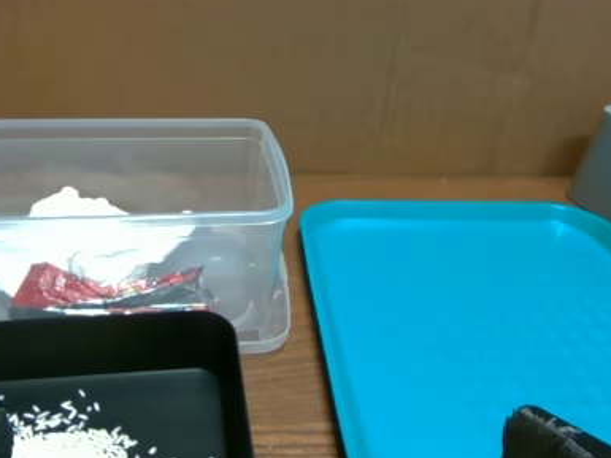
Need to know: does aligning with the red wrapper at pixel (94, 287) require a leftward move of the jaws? yes
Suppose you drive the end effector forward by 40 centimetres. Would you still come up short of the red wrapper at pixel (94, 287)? no
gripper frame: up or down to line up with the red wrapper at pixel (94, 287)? down
